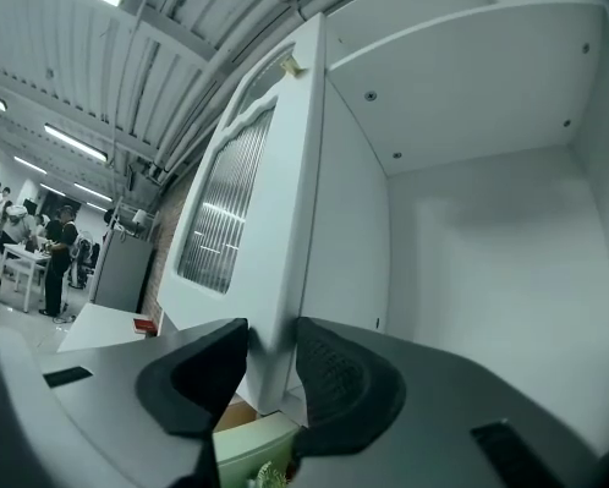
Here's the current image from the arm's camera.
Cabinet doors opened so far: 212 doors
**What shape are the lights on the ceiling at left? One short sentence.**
Most of them are long, thin strips.

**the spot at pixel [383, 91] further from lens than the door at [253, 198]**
yes

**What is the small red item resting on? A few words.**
A white surface

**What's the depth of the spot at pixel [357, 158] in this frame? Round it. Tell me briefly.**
About 22 centimetres from the camera.

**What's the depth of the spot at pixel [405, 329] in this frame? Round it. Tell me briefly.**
About 27 centimetres from the camera.

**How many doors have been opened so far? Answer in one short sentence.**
So far, 212 doors have been opened.

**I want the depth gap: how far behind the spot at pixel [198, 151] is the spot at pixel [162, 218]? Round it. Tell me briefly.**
About 38 centimetres further away.

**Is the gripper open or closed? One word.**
Open

